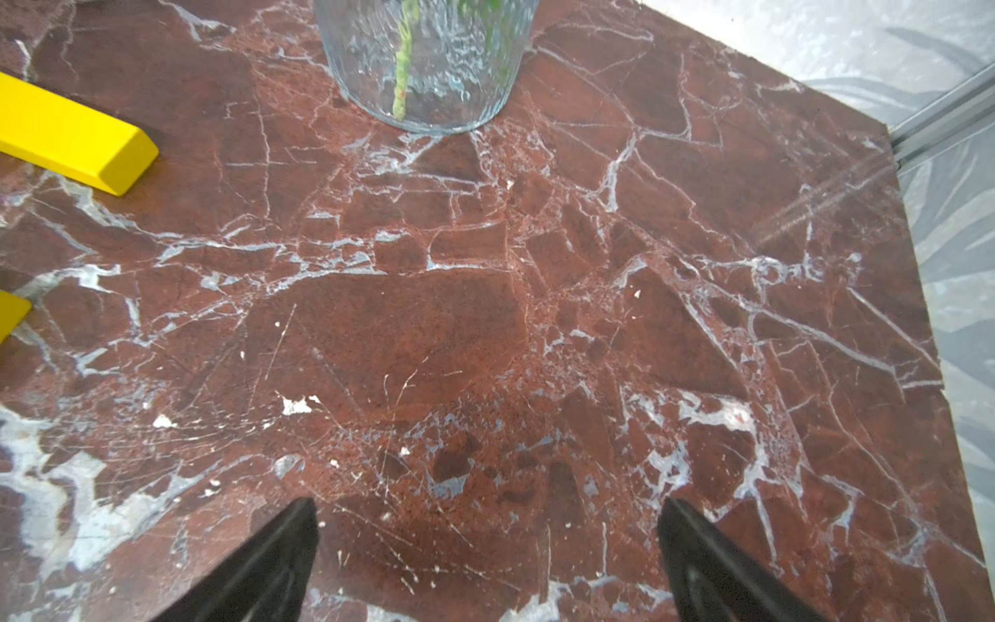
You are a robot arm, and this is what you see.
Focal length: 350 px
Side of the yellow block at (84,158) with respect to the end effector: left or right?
Left, as far as I can tell.
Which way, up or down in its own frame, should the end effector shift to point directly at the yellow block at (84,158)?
The gripper should go up.
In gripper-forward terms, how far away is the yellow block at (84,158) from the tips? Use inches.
Close to 4.1 inches.
